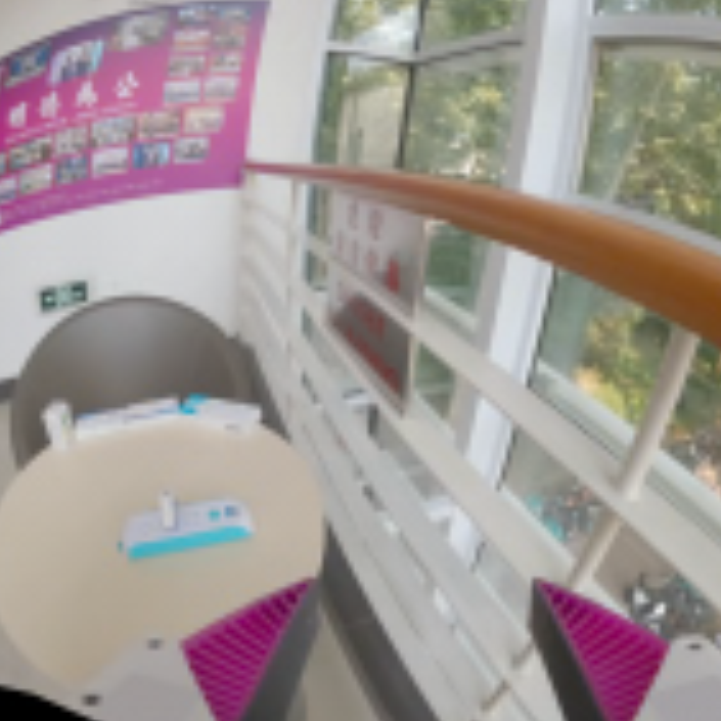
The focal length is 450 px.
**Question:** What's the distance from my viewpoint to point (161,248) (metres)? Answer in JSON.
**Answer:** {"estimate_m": 2.342}

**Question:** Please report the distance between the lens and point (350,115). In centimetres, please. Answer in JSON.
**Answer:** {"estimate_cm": 247.3}

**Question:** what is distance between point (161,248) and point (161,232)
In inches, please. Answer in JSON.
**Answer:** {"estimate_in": 3.5}

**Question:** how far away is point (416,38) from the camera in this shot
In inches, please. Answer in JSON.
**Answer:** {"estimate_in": 90.9}

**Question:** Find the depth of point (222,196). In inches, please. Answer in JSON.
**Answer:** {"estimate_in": 92.2}

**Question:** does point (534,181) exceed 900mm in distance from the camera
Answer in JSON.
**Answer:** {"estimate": true}

